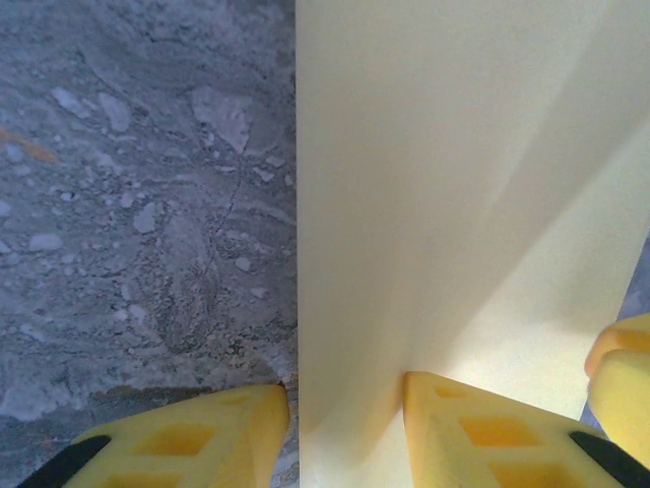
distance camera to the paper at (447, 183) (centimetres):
7.8
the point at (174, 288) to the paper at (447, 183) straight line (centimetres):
5.5
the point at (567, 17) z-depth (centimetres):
7.2
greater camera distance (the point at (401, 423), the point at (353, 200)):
point at (401, 423)
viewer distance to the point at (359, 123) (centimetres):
6.8
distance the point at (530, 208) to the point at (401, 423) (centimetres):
6.2
